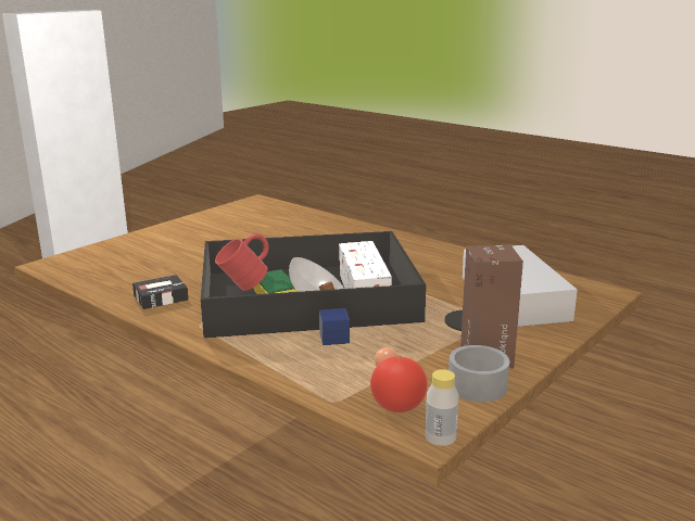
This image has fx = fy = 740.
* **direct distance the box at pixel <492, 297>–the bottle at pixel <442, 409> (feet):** 0.8
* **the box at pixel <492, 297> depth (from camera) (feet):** 3.8
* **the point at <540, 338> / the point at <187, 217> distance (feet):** 3.4
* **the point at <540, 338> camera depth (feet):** 4.3
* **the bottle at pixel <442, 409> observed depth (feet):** 3.3
